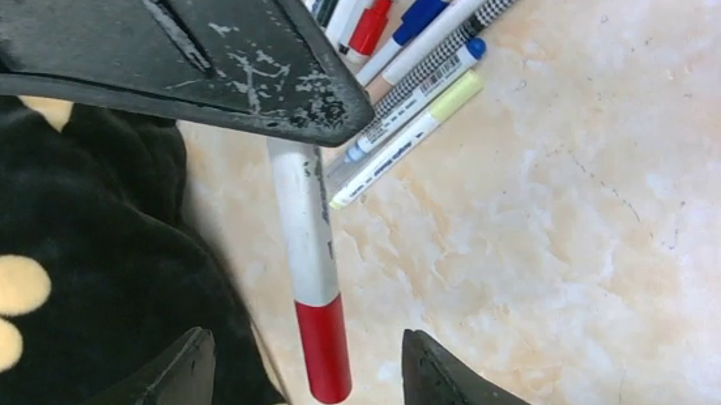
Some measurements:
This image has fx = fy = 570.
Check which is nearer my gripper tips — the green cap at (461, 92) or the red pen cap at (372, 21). green cap
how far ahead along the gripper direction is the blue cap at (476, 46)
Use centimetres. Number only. 20.2
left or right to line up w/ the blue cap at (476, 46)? right
